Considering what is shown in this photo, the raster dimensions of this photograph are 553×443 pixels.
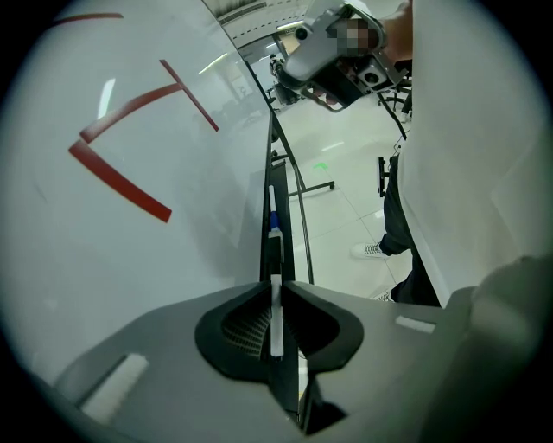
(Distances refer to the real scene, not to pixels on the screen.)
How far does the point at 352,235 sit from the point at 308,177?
82.8 centimetres

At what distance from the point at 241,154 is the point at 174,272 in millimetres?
196

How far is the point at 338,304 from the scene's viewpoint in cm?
6.2

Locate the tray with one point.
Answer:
(266, 252)

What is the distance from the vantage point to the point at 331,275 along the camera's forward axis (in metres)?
0.808

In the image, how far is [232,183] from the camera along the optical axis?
163mm

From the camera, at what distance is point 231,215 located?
0.146 m

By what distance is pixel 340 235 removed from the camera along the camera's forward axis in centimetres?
93.8

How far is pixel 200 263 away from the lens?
9.4 cm

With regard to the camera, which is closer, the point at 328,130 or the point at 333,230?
the point at 333,230

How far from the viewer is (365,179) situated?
113.5cm

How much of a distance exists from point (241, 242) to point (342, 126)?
8.597 ft

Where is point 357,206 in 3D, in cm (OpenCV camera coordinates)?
(68.2, -10.1, 101.6)

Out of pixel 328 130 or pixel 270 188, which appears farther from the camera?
pixel 328 130

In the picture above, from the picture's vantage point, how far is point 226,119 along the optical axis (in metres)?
0.178

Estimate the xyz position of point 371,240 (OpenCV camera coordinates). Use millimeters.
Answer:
(687, 161, 824)

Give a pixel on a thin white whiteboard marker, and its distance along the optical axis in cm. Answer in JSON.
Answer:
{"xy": [275, 318], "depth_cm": 9.9}

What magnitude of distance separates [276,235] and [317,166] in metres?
1.593

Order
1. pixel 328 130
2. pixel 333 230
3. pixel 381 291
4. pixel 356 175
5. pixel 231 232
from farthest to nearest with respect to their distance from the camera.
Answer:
pixel 328 130 → pixel 356 175 → pixel 333 230 → pixel 381 291 → pixel 231 232
